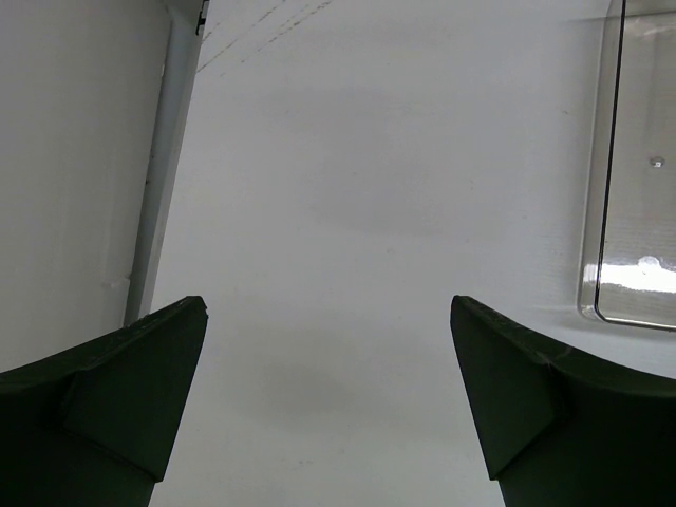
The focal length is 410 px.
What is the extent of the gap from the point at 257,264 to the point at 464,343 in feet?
0.924

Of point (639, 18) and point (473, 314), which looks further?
point (639, 18)

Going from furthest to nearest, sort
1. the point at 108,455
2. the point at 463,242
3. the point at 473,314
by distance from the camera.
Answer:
the point at 463,242
the point at 473,314
the point at 108,455

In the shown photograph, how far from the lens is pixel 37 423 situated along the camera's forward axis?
7.0 centimetres

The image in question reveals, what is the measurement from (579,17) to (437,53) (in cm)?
10.6

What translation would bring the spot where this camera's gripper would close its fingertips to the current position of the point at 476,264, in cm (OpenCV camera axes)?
(11.0, -1.2, 16.7)

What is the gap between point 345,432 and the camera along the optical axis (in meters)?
0.338

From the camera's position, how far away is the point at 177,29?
1.802ft

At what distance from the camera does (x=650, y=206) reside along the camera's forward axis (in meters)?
0.278

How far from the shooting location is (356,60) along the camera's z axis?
37.7 centimetres

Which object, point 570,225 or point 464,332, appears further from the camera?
point 570,225

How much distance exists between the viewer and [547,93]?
0.312m

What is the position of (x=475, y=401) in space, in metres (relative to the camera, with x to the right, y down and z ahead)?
(0.040, 0.043, 0.123)

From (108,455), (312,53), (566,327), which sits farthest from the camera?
(312,53)

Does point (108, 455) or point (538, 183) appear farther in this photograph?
point (538, 183)

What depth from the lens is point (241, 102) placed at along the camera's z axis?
16.52 inches

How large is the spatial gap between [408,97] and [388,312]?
183mm

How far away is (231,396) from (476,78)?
34.9cm

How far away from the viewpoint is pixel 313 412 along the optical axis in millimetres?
350

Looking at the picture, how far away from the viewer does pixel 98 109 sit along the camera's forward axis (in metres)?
0.459

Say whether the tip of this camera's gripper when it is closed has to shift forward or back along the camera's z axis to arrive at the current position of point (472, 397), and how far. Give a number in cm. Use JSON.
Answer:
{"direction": "back", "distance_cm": 2.3}

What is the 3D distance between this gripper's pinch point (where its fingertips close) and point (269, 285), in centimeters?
23.9

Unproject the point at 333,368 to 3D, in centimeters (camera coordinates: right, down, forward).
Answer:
(-0.7, 9.1, 34.9)

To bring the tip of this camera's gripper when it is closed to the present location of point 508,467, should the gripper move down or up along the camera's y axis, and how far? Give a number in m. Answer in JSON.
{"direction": "down", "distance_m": 0.035}

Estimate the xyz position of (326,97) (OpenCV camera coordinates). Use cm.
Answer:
(-1.3, -15.0, 38.3)

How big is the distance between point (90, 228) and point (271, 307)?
0.817 feet

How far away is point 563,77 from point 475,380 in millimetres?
285
